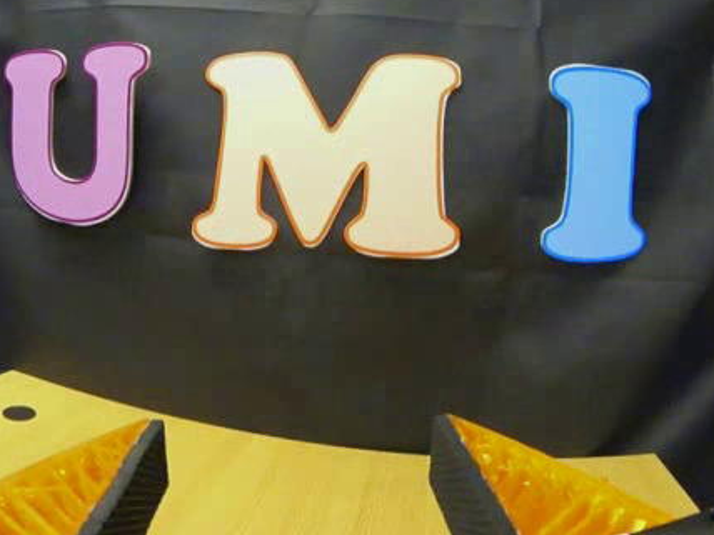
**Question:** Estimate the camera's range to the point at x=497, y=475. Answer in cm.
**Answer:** 12.4 cm

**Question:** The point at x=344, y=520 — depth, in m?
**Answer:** 0.601 m

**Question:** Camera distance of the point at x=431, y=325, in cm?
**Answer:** 78.6 cm

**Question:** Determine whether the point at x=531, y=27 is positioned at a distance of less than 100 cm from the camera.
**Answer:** yep

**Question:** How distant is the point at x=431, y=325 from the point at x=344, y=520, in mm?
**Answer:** 340 mm

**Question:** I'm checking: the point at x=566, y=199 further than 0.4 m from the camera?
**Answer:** yep

